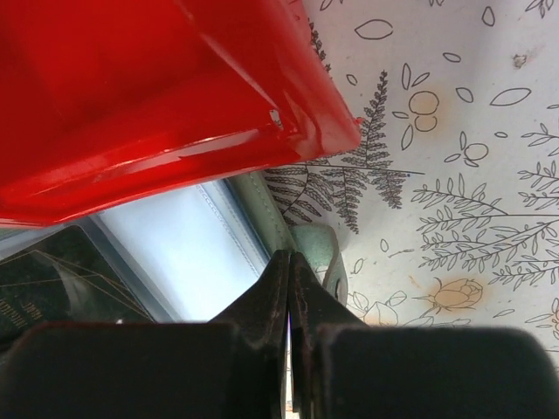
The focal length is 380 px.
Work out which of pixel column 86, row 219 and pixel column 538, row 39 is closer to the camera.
pixel column 538, row 39
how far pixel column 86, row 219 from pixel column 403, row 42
14.4 centimetres
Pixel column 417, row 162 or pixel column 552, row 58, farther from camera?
pixel column 417, row 162
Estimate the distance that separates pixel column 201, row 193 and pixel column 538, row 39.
11.5 centimetres
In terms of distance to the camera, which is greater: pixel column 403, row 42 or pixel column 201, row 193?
pixel column 201, row 193
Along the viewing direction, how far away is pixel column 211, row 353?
3.2 centimetres
